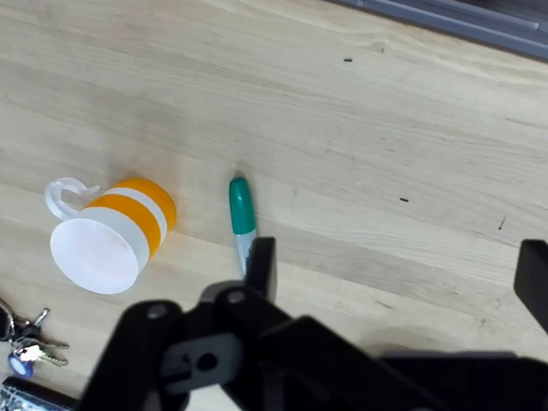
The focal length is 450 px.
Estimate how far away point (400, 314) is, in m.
0.449
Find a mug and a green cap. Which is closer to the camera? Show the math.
Mug: pixel (109, 235), depth ~ 34.4 cm
Green cap: pixel (242, 212), depth ~ 39.3 cm
Comparison: 34.4 < 39.3
Closer: mug
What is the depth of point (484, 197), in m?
0.376
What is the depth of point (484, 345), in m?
0.454
